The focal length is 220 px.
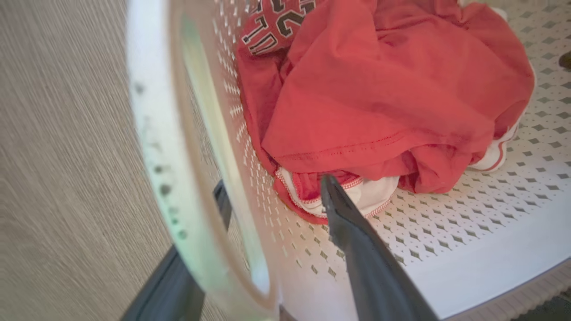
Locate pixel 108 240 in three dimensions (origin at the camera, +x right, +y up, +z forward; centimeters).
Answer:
(-17.9, -8.9, 21.6)

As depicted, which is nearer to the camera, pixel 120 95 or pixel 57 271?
pixel 120 95

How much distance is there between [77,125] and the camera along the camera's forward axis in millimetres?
187

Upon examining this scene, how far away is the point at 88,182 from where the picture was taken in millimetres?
199

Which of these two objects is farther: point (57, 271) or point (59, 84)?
point (57, 271)

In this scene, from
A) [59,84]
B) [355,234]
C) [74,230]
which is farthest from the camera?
[74,230]

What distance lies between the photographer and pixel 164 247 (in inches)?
8.98

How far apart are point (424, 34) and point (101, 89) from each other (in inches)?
10.44

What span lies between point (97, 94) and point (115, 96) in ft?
0.047

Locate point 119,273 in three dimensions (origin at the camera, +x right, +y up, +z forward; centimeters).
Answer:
(-17.7, -13.0, 22.7)

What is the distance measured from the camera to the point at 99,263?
0.220 meters

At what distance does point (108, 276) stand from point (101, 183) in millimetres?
109

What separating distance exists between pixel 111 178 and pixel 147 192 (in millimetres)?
34

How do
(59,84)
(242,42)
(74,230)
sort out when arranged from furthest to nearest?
(74,230) → (59,84) → (242,42)

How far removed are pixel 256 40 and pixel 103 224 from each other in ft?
0.751

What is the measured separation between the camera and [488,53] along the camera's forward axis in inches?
6.07

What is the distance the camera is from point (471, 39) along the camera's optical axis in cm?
15.4

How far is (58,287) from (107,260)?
68 millimetres

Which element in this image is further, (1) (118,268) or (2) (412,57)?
(1) (118,268)

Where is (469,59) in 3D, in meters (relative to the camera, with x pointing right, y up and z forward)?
(0.138, 0.070, 0.156)

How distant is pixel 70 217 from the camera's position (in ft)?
0.669

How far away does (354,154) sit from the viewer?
14.7 cm

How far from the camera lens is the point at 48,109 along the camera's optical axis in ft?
0.589
